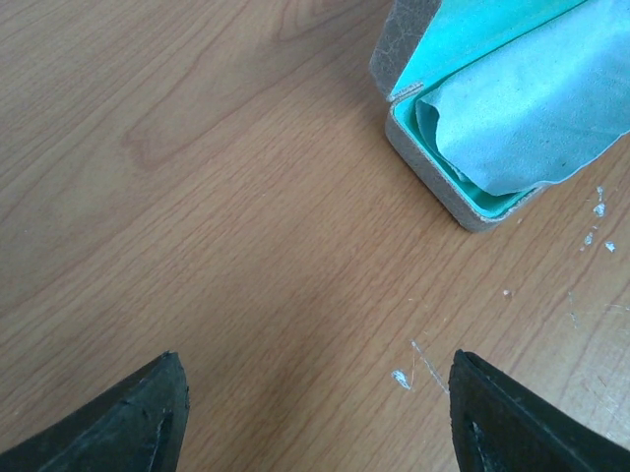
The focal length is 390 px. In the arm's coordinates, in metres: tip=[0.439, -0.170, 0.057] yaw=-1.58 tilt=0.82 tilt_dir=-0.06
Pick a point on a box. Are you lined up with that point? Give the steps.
Box: at (433, 176)
Spot straight below the gripper: (311, 382)
Offset right in the image: about 0.049 m
Offset up in the image: about 0.077 m
Image right, in the arm's axes = (cos(yaw), sin(yaw)) = (cos(-1.58), sin(-1.58)) = (-0.009, -1.000)
Image up, in the arm's axes = (-sin(yaw), cos(yaw)) = (1.000, -0.009)
Move = offset right * image right + offset up * image up = 0.049 * (-0.009, -1.000) + 0.077 * (1.000, -0.009) = (0.077, -0.050) m
Target = tip + move = (0.439, -0.170) + (0.077, -0.050) = (0.516, -0.220) m
Length of the move = sqrt(0.077^2 + (-0.050)^2) = 0.092 m
Lined up (within 0.02 m)? 0.092 >= 0.02, so no
